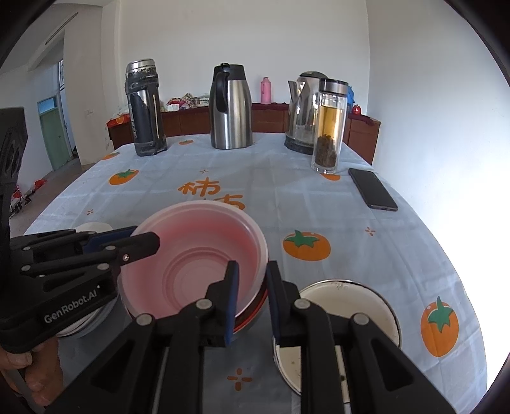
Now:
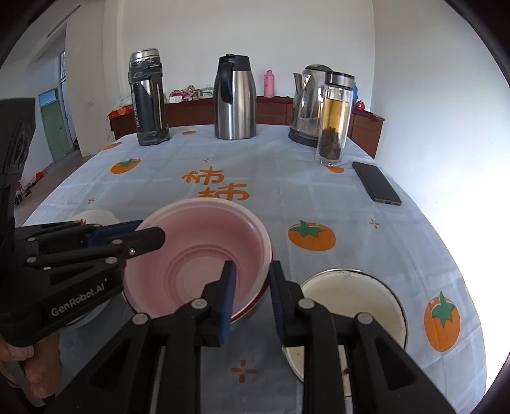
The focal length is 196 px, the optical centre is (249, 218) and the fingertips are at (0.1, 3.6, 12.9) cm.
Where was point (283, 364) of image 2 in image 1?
[278, 373]
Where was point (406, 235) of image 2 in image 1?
[403, 241]
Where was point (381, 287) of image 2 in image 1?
[374, 297]
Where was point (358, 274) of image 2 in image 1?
[350, 284]
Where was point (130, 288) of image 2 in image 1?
[127, 294]
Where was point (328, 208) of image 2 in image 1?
[324, 217]
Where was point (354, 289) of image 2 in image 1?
[347, 299]
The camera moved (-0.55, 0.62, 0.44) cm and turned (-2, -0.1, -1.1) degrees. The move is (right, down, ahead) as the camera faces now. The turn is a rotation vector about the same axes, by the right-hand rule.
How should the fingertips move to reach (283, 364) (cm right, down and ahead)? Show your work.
Match in image 1: (278, 373)
Lens distortion: too large to triangulate
Depth by eye ≈ 12.6 cm
Right of the camera ≈ 2.8 cm
Down from the camera ≈ 12.1 cm
From the fingertips = (right, down, depth) - fingertips = (2.8, 12.1, 12.6) - (0.1, 3.6, 12.9) = (2.7, 8.5, -0.3) cm
If I closed now, would that point be between the fingertips? no
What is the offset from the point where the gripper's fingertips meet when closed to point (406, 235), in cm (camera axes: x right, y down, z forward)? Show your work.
Match in image 1: (403, 241)
Lens distortion: too large to triangulate
Depth by eye ≈ 23.5 cm
Right of the camera ≈ 24.9 cm
Down from the camera ≈ 2.8 cm
From the fingertips = (right, down, depth) - fingertips = (24.9, 2.8, 23.5) - (0.1, 3.6, 12.9) = (24.8, -0.8, 10.6) cm
If I closed now, would that point be between the fingertips? no
